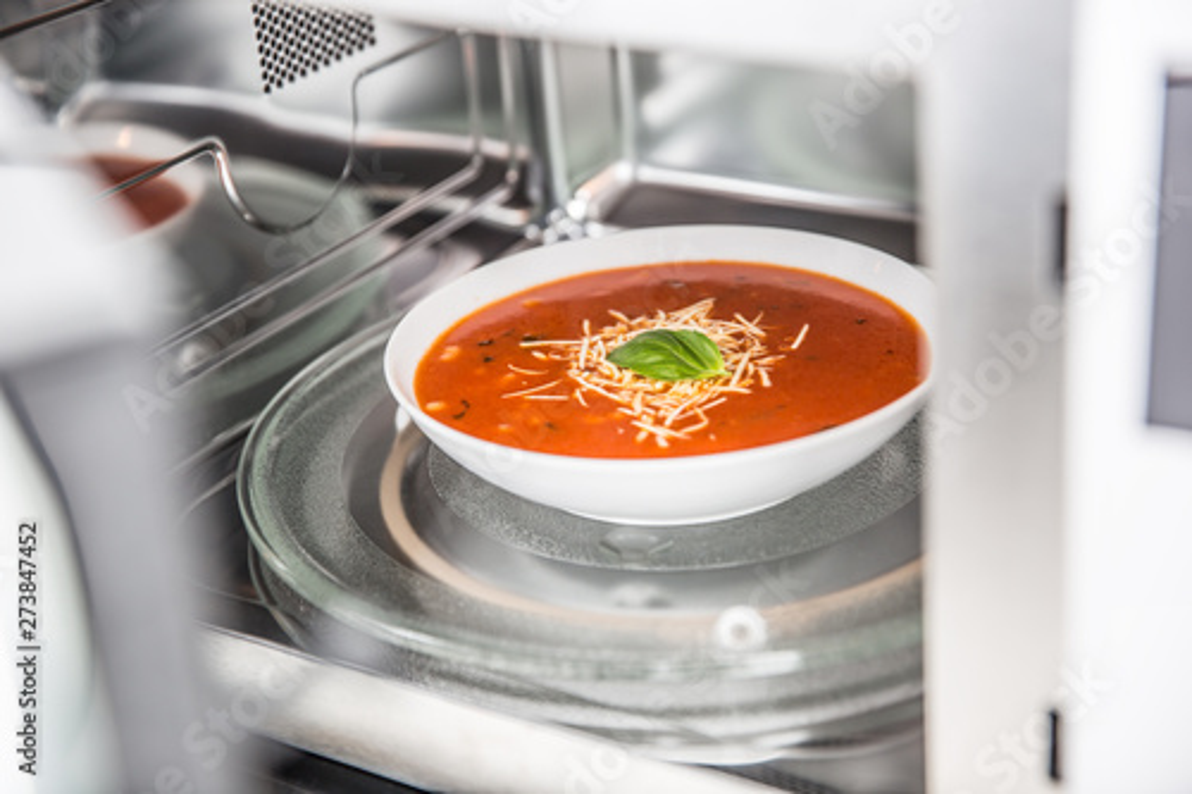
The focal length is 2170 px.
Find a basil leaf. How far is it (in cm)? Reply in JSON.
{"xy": [671, 356], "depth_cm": 89.0}
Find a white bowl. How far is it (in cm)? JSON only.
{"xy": [666, 475], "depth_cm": 79.4}
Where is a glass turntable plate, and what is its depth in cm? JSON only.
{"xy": [559, 609], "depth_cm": 80.0}
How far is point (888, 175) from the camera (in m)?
1.05
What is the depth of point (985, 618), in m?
0.67
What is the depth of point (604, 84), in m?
1.09
